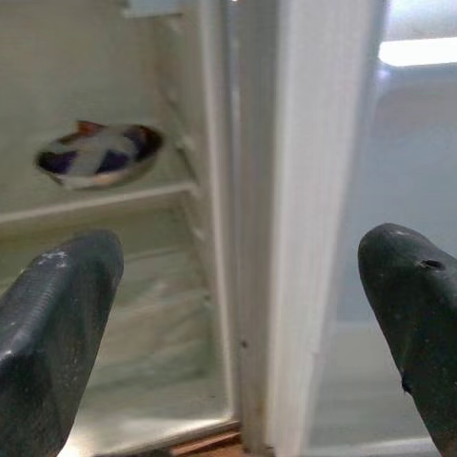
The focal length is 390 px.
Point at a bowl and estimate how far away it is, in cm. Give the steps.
Position in the image: (97, 154)
Edges: (36, 154), (156, 154)
Size in the image = 156 - 36 = 120 px
True size ≈ 14.7 cm
Distance = focal length · true size / size in the image = 390 · 14.7 / 120 = 47.8 cm
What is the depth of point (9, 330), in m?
0.058
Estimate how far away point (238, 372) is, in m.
0.559
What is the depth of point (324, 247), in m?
0.271
